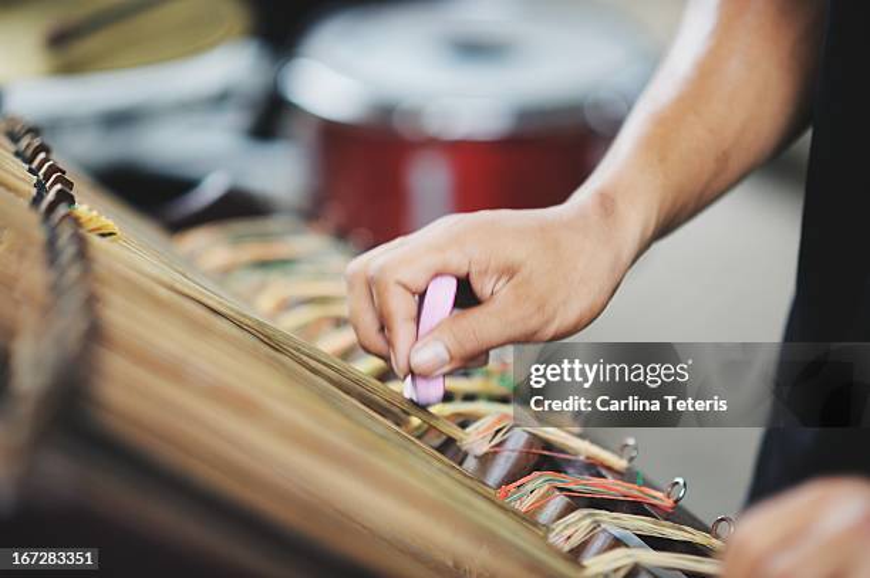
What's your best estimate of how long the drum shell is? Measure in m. Approx. 0.3 m
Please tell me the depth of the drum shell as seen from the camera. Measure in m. Approx. 1.9 m
